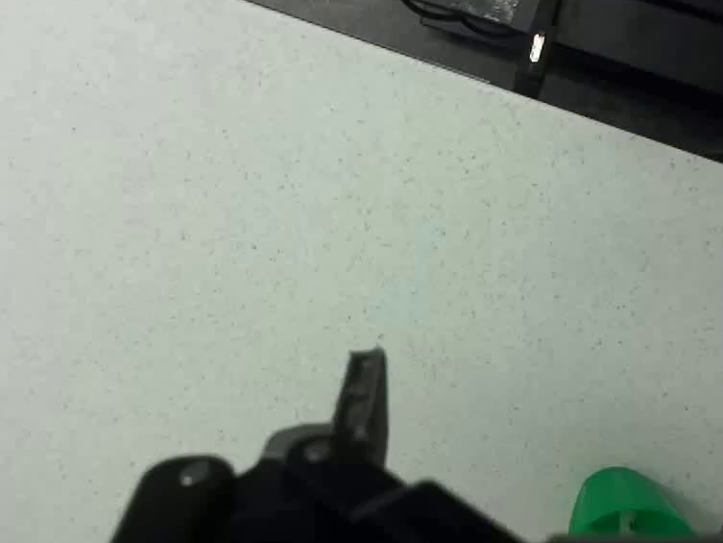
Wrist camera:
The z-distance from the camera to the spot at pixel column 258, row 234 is 19 in.
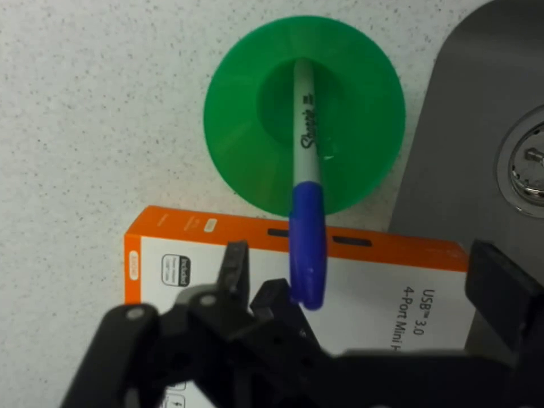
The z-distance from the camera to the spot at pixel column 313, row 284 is 6 in.
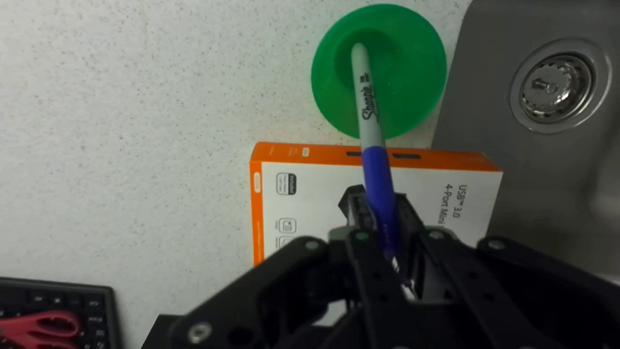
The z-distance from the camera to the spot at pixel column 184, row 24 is 11 in.
